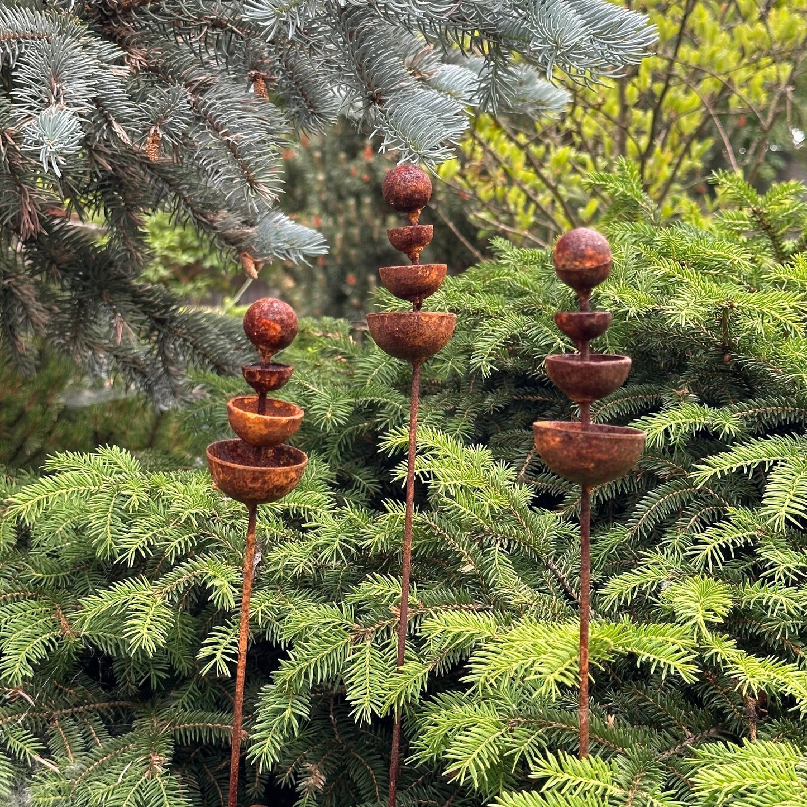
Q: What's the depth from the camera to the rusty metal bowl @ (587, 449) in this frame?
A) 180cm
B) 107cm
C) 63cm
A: B
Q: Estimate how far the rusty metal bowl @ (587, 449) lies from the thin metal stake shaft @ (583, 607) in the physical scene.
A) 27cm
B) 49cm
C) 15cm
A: C
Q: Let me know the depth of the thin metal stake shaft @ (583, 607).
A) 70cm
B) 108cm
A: B
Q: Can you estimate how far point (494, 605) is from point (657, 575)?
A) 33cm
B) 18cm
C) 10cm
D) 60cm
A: B
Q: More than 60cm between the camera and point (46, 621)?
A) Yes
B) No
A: A
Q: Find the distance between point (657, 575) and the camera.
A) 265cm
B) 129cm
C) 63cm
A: B
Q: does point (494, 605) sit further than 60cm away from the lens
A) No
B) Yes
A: B
